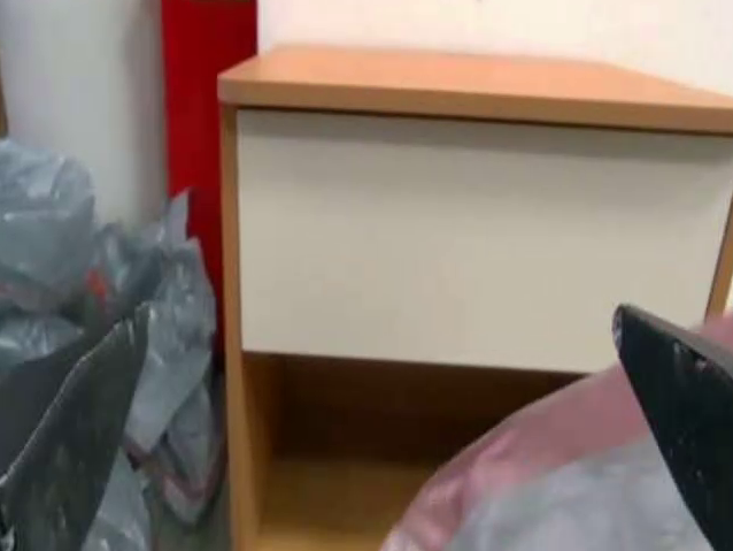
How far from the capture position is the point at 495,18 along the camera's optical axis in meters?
0.71

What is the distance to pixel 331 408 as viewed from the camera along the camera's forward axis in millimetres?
786

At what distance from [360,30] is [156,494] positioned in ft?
1.68

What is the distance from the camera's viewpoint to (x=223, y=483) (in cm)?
74.3

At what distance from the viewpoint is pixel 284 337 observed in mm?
445

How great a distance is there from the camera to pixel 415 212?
417 millimetres

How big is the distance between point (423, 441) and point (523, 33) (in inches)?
16.00

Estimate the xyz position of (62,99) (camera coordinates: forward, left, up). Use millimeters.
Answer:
(936, 521, 226)

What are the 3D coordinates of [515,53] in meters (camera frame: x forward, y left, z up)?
(0.723, -0.184, 0.206)

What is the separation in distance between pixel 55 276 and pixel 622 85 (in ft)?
2.23

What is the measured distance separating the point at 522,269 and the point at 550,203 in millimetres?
42

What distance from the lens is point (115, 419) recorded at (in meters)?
0.10

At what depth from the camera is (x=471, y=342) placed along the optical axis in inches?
17.75

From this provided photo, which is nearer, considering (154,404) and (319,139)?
(319,139)

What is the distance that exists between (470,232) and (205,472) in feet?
1.50

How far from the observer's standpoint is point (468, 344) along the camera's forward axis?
451mm

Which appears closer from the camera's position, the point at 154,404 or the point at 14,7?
the point at 154,404

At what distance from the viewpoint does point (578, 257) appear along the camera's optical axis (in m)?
0.43

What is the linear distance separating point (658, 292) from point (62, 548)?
17.65 inches

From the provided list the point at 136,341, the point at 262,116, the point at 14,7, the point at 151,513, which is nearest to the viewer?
the point at 136,341

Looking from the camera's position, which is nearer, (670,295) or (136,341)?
(136,341)

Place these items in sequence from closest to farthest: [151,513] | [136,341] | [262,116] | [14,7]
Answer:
1. [136,341]
2. [262,116]
3. [151,513]
4. [14,7]

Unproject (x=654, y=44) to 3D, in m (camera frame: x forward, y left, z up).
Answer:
(0.721, -0.351, 0.211)
